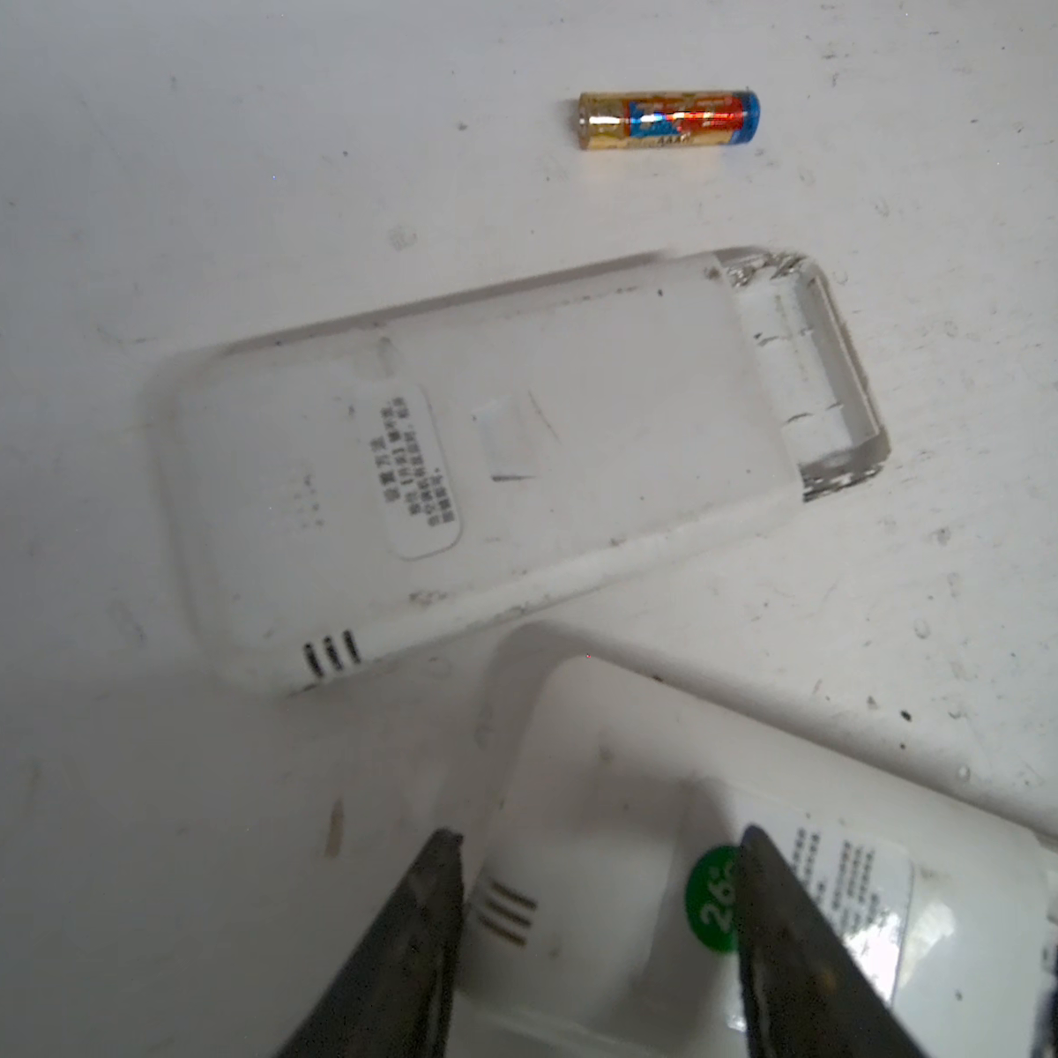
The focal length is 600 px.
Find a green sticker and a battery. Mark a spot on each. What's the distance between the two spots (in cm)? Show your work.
Green sticker: pixel (712, 894), depth ≈ 9.5 cm
Battery: pixel (624, 119), depth ≈ 13.1 cm
Difference in the image plane ≈ 13.9 cm
Depth difference = 13.1 - 9.5 = 3.6 cm
Total distance = √(difference in the image plane² + depth difference²) = √(13.9² + 3.6²) = 14.4 cm
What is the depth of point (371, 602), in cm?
9.5
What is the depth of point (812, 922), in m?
0.073
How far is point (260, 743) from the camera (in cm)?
10.2
